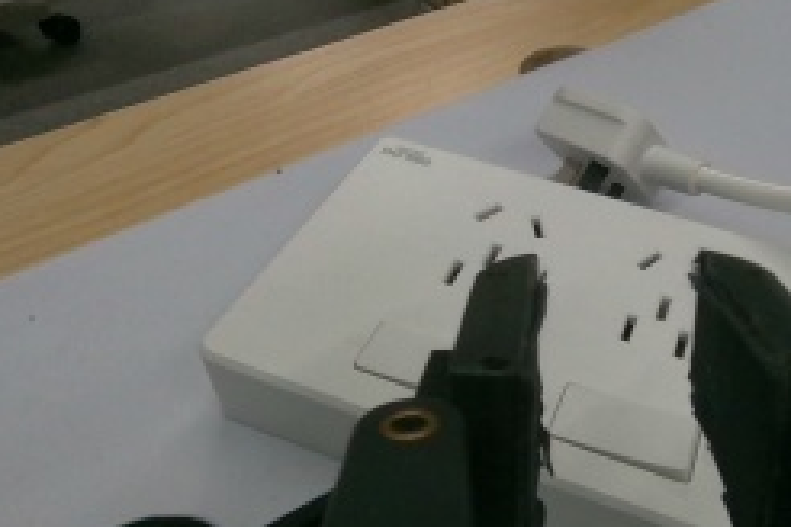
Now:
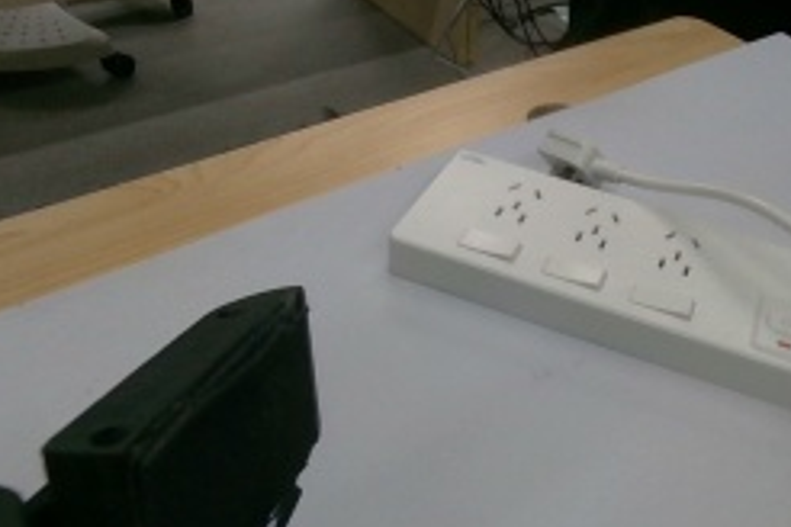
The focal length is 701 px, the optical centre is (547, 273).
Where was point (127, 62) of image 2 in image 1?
[70, 26]
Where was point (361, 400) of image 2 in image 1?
out of view
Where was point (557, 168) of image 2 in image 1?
[574, 166]
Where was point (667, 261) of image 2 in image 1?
out of view
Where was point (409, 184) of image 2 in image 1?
[295, 204]
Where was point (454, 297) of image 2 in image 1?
hidden
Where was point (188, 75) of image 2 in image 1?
[142, 39]
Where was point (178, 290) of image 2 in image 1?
out of view
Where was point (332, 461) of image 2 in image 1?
out of view
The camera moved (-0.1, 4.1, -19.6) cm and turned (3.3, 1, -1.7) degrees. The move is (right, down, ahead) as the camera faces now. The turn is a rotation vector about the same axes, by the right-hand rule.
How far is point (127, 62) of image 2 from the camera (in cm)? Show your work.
Same point in image 1: (70, 26)
Lens distortion: small
With the camera's turn undone = (70, 26) rotated by (-3.3, -1, 1.7) degrees = (68, 54)
Parallax in x = 68 − 127 = -59 px
Pixels from centre = 68 − 547 = -479 px
Depth = (focal length × move right − pixels from centre × move ahead) ÷ parallax = (701 × (-0.1) − (-479) × (-19.6)) ÷ (-59) = (-70.1 − 9388.4) ÷ (-59) = -9458.5 ÷ (-59) = 160.3 cm
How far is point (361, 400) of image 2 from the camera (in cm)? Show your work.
Same point in image 1: out of view, so can't triangulate
Depth ≈ 30.2 cm
